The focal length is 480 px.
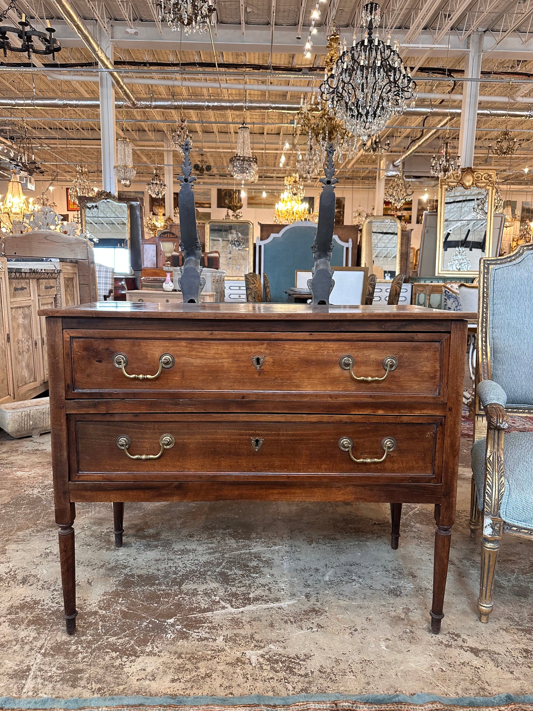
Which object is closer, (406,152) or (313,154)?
(313,154)

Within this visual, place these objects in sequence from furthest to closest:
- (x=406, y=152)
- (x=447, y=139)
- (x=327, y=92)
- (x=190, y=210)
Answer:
(x=406, y=152), (x=447, y=139), (x=327, y=92), (x=190, y=210)

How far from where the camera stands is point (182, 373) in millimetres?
1433

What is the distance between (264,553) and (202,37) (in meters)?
8.51

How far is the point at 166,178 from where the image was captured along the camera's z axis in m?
16.1

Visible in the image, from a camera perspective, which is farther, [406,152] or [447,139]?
[406,152]

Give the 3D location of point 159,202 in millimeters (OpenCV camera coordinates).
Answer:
(-4154, -5932, 18594)

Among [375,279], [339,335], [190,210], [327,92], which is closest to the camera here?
[339,335]

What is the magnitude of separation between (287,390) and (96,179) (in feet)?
66.5

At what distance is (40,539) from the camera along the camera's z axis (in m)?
2.10

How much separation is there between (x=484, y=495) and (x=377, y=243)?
9.27 metres

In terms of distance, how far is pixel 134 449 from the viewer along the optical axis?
1456 mm

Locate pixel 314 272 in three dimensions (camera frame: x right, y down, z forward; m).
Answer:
(0.19, -0.33, 1.88)

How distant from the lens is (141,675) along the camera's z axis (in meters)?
1.35

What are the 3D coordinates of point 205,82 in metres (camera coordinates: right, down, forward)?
(-1.24, -5.55, 9.75)

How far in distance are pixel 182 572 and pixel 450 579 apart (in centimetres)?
104

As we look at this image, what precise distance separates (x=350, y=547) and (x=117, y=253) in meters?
7.92

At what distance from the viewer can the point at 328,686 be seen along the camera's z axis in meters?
1.33

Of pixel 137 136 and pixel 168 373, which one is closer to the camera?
pixel 168 373

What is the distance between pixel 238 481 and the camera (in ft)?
4.84

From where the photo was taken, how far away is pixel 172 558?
198 centimetres

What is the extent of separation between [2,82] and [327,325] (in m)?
12.7

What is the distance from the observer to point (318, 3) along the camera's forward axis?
5770mm
